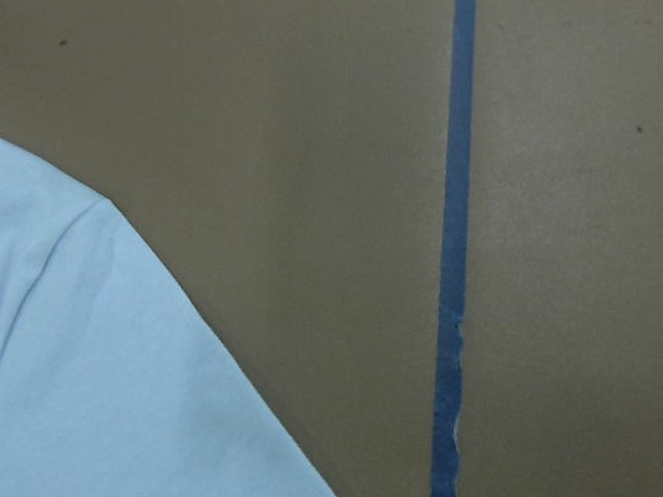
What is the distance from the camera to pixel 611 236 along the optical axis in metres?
0.228

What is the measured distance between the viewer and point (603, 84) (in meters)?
0.255

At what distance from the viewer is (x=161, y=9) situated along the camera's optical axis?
322 millimetres

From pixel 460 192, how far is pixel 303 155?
0.075 meters

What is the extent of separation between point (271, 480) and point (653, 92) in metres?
0.229

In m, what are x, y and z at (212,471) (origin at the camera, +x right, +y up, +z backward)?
(-0.045, -0.085, -0.221)

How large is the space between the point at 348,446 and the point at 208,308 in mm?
83

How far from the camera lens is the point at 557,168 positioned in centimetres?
24.3

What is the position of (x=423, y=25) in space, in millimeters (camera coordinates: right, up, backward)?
(45, 110, -286)

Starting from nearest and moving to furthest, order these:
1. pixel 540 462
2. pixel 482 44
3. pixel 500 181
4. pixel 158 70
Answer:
pixel 540 462 → pixel 500 181 → pixel 482 44 → pixel 158 70

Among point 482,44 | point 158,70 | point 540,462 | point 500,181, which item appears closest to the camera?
point 540,462

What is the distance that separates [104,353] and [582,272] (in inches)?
7.90

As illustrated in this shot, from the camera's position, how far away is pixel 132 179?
281 mm

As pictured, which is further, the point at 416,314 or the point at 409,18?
the point at 409,18

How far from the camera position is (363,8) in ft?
0.973

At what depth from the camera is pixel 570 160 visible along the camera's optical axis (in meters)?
0.244

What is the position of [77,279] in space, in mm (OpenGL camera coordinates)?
(-114, -14, -265)

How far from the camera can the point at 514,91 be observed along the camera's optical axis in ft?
0.859

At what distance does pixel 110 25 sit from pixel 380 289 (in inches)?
8.56

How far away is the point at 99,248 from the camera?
0.880 ft

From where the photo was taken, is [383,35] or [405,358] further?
[383,35]

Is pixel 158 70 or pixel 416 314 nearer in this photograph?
pixel 416 314

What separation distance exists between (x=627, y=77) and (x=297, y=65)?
0.507 ft
